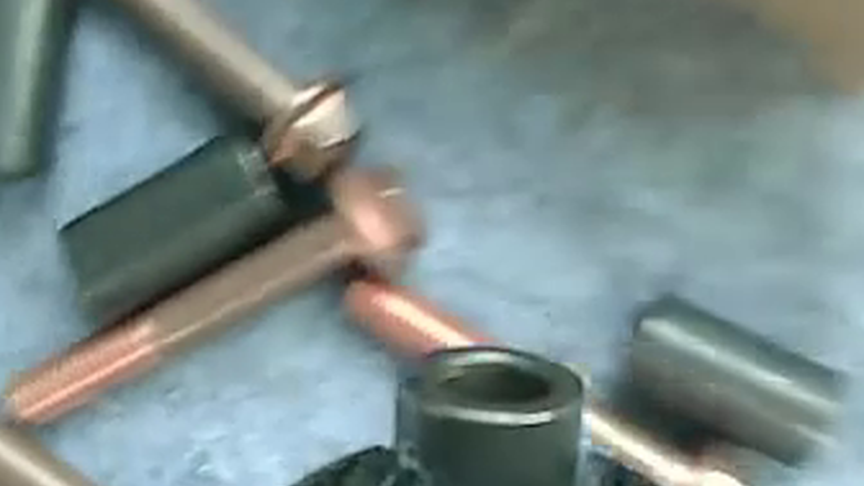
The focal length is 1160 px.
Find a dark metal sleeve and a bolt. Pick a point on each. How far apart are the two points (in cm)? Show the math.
Dark metal sleeve: at (14, 14), depth ≈ 18.3 cm
Bolt: at (374, 227), depth ≈ 18.3 cm
Difference in the image plane ≈ 6.5 cm
Depth difference = 18.3 − 18.3 = 0.0 cm
Total distance = √(difference in the image plane² + depth difference²) = √(6.5² + 0.0²) = 6.5 cm
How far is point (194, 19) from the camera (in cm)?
18.9
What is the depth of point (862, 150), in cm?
19.8
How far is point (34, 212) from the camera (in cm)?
19.8
